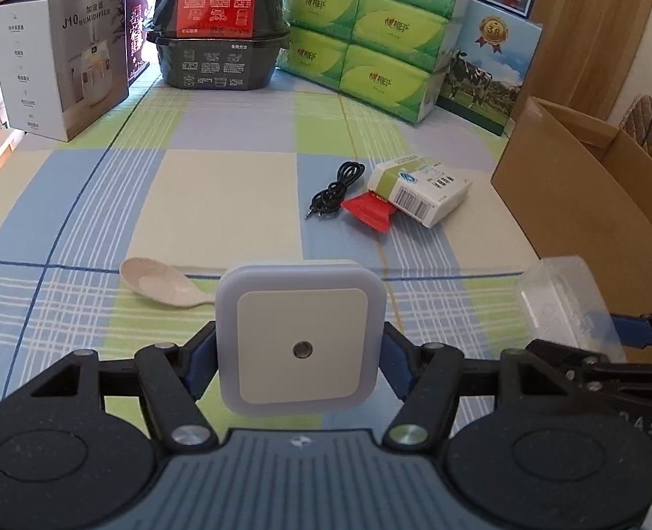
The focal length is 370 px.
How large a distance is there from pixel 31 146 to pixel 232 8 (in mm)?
306

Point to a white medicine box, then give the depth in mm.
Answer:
(420, 191), 309 mm

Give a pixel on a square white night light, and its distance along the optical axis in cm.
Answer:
[299,338], 12.8 cm

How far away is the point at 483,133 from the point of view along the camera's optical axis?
534 millimetres

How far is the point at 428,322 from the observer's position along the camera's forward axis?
0.283 metres

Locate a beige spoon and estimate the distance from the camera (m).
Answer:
(159, 283), 0.255 m

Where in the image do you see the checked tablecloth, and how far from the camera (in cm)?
(218,201), 32.7 cm

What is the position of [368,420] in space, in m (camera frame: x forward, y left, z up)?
(0.222, -0.028, -0.099)

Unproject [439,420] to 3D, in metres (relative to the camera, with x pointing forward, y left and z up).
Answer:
(0.068, -0.023, -0.031)

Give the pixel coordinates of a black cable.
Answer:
(336, 188)

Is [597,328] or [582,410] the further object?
[597,328]

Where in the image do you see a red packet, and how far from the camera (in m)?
(370, 212), 0.321 m

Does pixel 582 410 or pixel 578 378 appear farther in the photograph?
pixel 578 378

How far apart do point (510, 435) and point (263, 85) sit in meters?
0.540

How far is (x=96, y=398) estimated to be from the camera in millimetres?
67

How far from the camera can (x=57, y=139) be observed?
33.9cm

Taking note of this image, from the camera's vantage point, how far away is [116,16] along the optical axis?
321mm

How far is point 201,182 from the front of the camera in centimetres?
33.9

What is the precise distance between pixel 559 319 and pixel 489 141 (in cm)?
43.5

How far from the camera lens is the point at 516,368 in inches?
3.32

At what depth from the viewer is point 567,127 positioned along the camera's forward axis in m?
0.372

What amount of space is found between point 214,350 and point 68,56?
37.7cm

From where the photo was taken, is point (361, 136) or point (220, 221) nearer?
point (220, 221)
